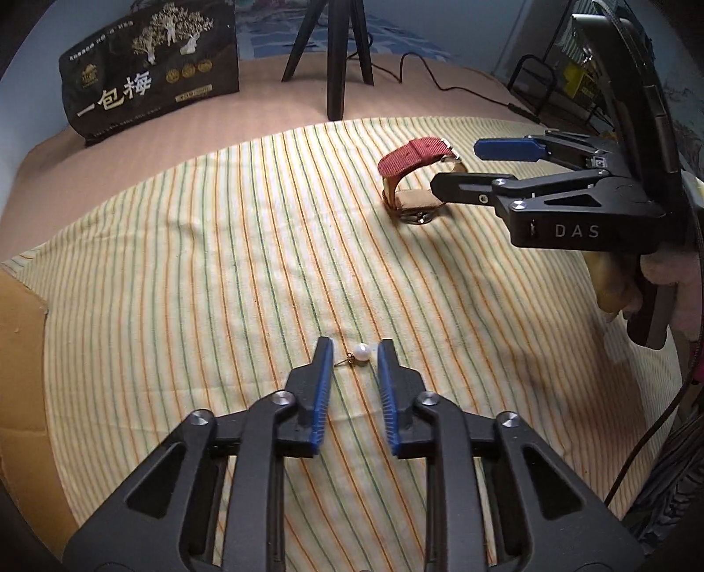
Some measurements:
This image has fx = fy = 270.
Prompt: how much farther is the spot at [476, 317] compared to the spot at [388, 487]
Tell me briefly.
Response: The gap is 0.048 m.

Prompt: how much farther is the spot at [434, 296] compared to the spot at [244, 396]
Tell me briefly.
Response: The gap is 0.038 m.

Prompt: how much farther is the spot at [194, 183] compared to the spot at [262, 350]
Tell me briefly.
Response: The gap is 0.043 m.

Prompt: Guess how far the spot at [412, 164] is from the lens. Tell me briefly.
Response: About 0.138 m.

